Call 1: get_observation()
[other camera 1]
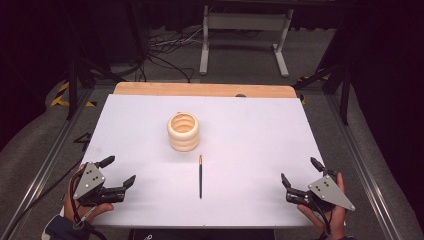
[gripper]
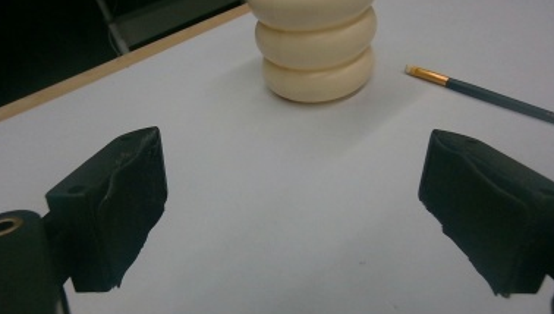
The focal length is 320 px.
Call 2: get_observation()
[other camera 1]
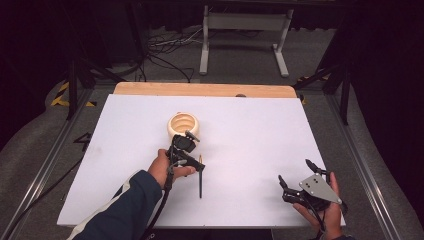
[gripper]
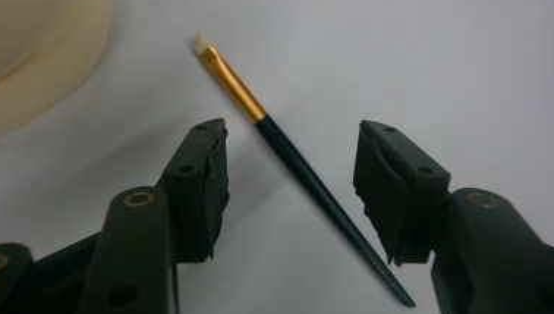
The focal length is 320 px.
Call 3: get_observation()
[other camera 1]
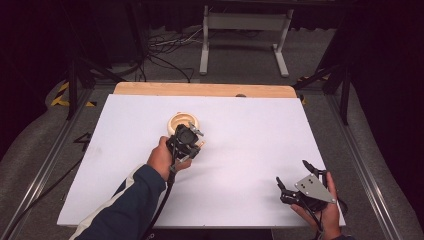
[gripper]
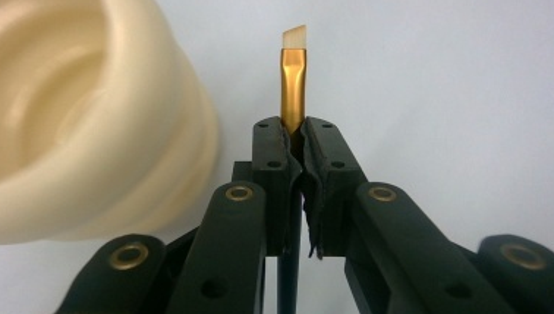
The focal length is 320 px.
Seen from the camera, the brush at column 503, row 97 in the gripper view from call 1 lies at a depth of 24.4 centimetres.
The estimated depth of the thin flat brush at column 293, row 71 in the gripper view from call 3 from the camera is 9.9 centimetres.
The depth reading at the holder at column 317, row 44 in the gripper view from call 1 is 23.8 centimetres.
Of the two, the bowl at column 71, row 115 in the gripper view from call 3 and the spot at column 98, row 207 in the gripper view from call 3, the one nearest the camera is the spot at column 98, row 207 in the gripper view from call 3.
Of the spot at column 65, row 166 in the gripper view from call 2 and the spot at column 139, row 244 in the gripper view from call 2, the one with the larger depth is the spot at column 65, row 166 in the gripper view from call 2.
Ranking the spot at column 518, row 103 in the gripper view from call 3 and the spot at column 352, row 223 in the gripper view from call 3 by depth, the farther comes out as the spot at column 518, row 103 in the gripper view from call 3.
